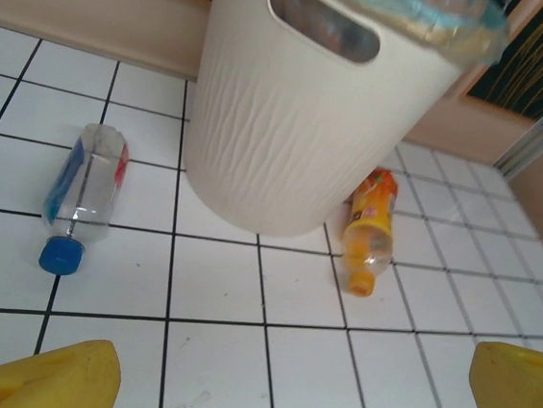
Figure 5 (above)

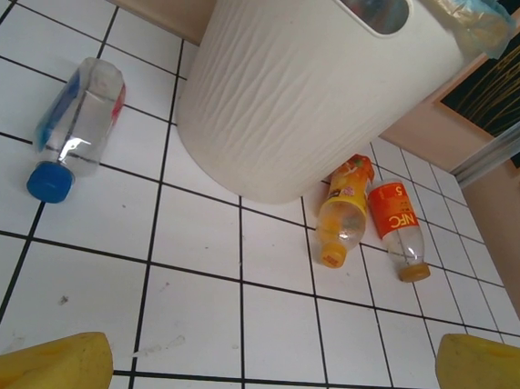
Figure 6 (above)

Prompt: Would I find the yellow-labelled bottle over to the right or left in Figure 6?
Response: Right

